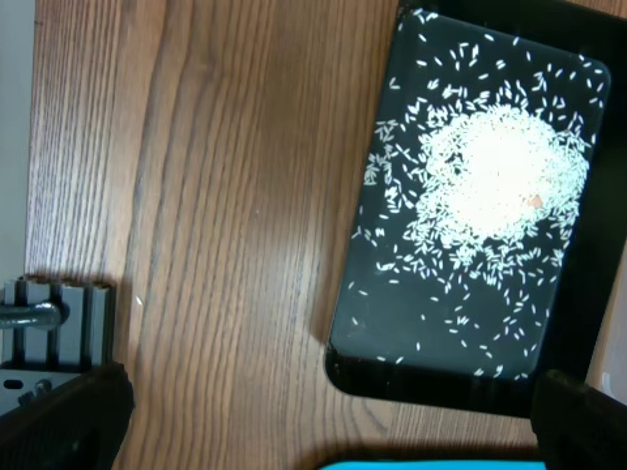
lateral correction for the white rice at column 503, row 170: right
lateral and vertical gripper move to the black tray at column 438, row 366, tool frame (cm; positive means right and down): (+8, +16)
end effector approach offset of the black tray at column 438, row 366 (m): 0.17
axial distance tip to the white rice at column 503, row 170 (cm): 23
